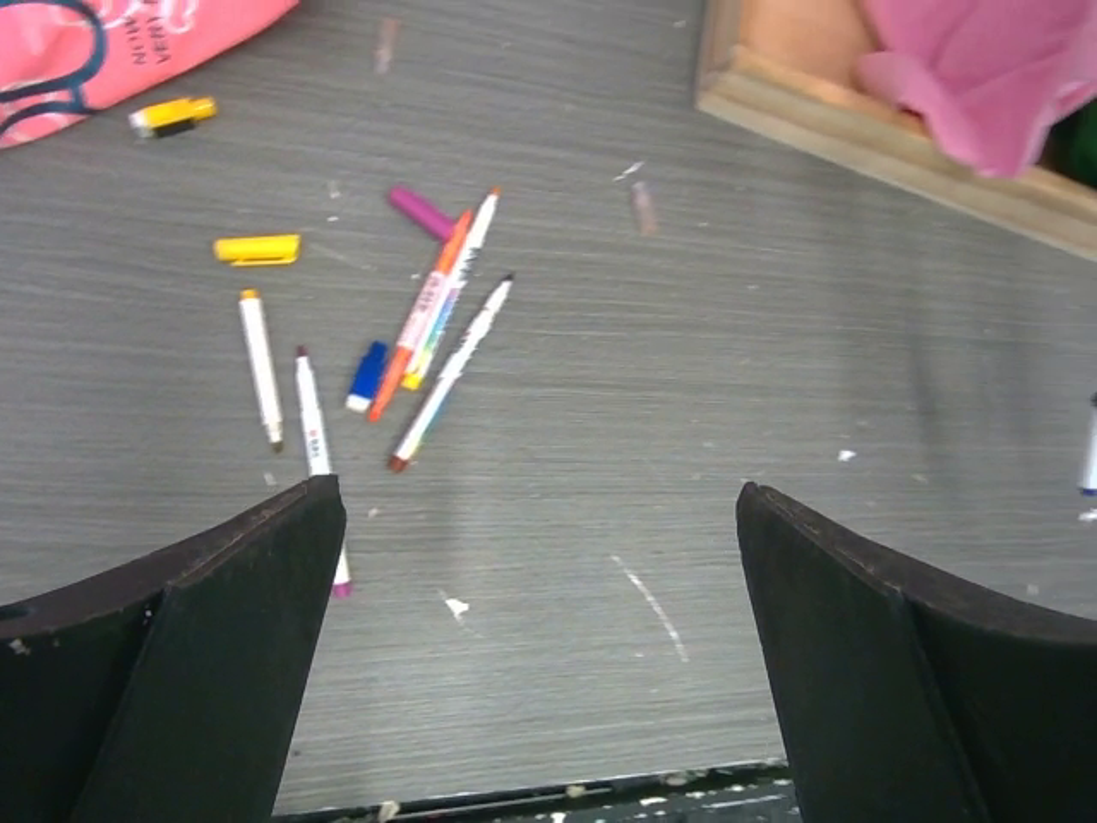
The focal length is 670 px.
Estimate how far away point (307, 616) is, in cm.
12.6
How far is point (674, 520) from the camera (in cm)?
41.5
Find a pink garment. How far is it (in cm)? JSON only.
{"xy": [991, 69], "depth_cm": 45.3}
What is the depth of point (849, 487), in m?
0.455
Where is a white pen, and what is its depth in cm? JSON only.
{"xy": [252, 318], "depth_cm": 35.2}
